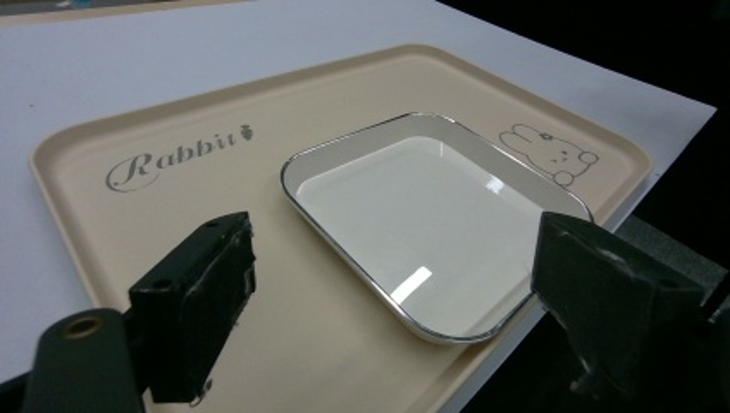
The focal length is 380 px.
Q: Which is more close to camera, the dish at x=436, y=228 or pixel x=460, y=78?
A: the dish at x=436, y=228
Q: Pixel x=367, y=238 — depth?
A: approximately 22.7 cm
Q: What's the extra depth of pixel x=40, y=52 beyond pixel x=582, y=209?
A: approximately 7.5 cm
